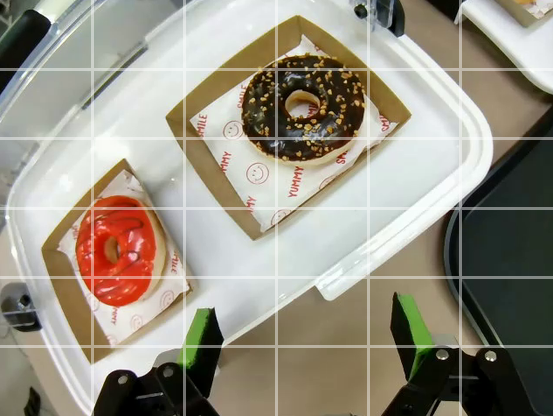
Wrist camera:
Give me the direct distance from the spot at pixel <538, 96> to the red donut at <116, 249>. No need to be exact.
411 mm
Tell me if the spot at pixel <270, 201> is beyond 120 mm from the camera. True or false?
True
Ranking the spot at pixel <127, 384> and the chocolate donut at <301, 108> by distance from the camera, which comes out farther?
The chocolate donut at <301, 108>
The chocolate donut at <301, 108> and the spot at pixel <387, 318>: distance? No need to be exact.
173 mm
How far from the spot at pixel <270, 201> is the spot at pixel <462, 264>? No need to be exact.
158 mm
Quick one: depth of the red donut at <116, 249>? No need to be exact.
252 mm
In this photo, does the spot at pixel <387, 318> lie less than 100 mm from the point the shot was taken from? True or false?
False
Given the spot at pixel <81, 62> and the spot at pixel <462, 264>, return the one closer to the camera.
The spot at pixel <462, 264>
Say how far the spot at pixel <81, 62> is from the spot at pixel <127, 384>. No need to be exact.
308 mm
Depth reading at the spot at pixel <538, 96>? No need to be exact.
210 mm
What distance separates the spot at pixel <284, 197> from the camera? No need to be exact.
242 mm
